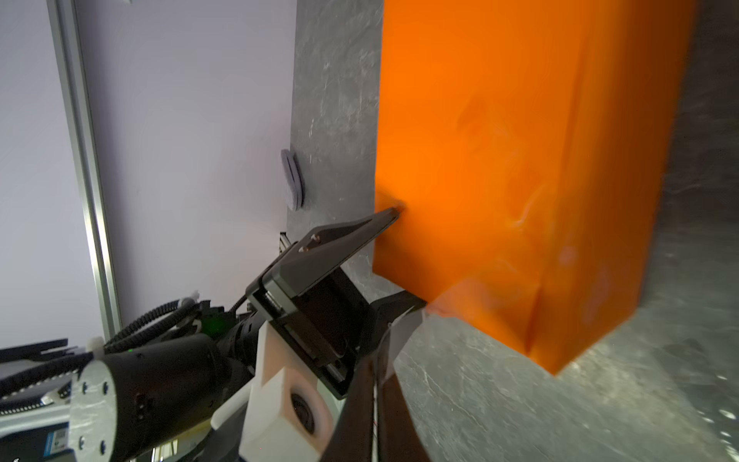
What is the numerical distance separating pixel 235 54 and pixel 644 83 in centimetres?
69.9

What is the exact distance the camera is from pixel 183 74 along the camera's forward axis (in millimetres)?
548

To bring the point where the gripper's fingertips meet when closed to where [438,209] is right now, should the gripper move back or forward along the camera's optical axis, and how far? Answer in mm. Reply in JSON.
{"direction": "forward", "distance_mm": 43}

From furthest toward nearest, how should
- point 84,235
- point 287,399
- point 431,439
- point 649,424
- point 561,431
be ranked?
point 84,235, point 431,439, point 561,431, point 649,424, point 287,399

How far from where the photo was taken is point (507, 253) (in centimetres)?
10.5

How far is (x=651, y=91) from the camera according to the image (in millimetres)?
98

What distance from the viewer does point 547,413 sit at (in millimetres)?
168

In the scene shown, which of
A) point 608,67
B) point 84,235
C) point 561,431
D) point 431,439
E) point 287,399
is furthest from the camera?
point 84,235

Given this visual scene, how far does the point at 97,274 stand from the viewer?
1.836 ft

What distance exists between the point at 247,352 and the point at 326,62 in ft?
1.42

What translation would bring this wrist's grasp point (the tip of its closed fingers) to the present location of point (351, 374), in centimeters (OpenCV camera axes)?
(-1.5, 5.3, 9.3)

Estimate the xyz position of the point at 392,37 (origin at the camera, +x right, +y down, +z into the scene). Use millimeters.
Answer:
(11, -106, 160)

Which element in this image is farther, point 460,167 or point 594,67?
point 460,167

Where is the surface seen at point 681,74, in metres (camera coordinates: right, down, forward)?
(0.134, -0.060, 0.113)

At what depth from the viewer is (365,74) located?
0.34 meters

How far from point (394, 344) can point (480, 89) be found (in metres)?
0.15

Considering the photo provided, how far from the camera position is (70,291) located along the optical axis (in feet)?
1.83

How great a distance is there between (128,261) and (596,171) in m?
0.83

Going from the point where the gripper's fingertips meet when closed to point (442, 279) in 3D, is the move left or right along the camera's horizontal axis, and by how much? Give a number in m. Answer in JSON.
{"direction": "right", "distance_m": 0.037}

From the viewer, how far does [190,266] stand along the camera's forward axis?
2.190 ft

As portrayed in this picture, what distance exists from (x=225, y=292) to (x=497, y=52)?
82.2 cm

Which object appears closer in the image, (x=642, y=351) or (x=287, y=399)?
(x=287, y=399)

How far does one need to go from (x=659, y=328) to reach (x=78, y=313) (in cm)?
92.6

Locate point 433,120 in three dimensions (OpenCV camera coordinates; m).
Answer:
(0.031, -0.050, 0.137)

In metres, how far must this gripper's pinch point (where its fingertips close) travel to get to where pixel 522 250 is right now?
0.07

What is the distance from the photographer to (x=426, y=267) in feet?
0.49
